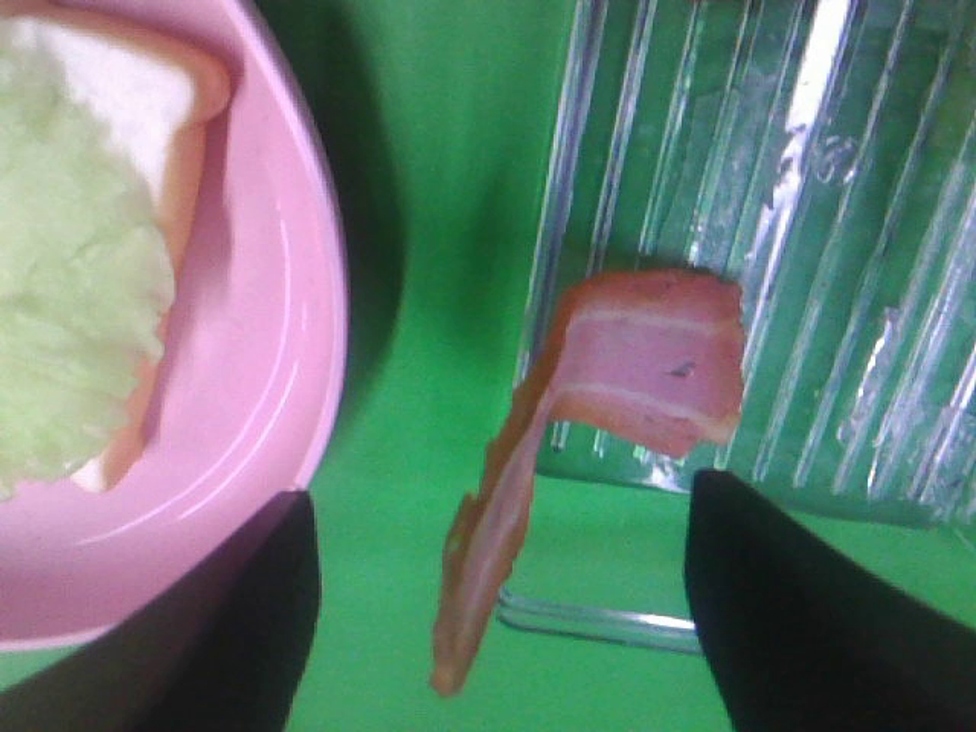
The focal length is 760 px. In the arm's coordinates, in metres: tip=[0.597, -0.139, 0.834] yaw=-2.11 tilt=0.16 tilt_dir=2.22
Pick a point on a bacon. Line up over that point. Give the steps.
Bacon: pixel (638, 362)
Going straight down, the gripper lands at: (488, 535)
Gap right in the picture ≈ 0.035 m
Gap up in the picture ≈ -0.012 m (measured parallel to the ground, though from here the point appears above the landing spot)
Picture right, in the arm's axes = (cos(yaw), sin(yaw)) = (cos(-2.11), sin(-2.11)) = (-0.513, -0.858)
Picture up, in the arm's axes = (-sin(yaw), cos(yaw)) = (0.858, -0.513)
Move = gap right · picture right + gap up · picture up = 0.035 · (-0.513, -0.858) + (-0.012) · (0.858, -0.513) = (-0.028, -0.024) m
Goal = tip + move = (0.597, -0.139) + (-0.028, -0.024) = (0.569, -0.163) m
Distance to move = √((-0.028)² + (-0.024)²) = 0.037 m
Lined up before the move (within 0.02 m)? 0.037 ≥ 0.02, so no
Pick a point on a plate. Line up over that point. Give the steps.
Plate: pixel (238, 426)
Going straight down, the gripper lands at: (488, 535)
Gap right in the picture ≈ -0.069 m
Gap up in the picture ≈ -0.035 m (measured parallel to the ground, though from here the point appears above the landing spot)
Picture right, in the arm's axes = (cos(yaw), sin(yaw)) = (cos(-2.11), sin(-2.11)) = (-0.513, -0.858)
Picture up, in the arm's axes = (-sin(yaw), cos(yaw)) = (0.858, -0.513)
Move = gap right · picture right + gap up · picture up = -0.069 · (-0.513, -0.858) + (-0.035) · (0.858, -0.513) = (0.005, 0.077) m
Goal = tip + move = (0.597, -0.139) + (0.005, 0.077) = (0.602, -0.062) m
Distance to move = √(0.005² + 0.077²) = 0.077 m
Lined up before the move (within 0.02 m)? 0.077 ≥ 0.02, so no
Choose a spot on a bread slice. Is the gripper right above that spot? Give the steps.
Bread slice: pixel (154, 90)
Going straight down, the gripper lands at: (488, 535)
Gap right in the picture ≈ -0.070 m
Gap up in the picture ≈ 0.053 m
Picture right, in the arm's axes = (cos(yaw), sin(yaw)) = (cos(-2.11), sin(-2.11)) = (-0.513, -0.858)
Picture up, in the arm's axes = (-sin(yaw), cos(yaw)) = (0.858, -0.513)
Move = gap right · picture right + gap up · picture up = -0.070 · (-0.513, -0.858) + 0.053 · (0.858, -0.513) = (0.081, 0.033) m
Goal = tip + move = (0.597, -0.139) + (0.081, 0.033) = (0.678, -0.106) m
Distance to move = √(0.081² + 0.033²) = 0.087 m
Lined up (within 0.02 m)? 0.087 ≥ 0.02, so no
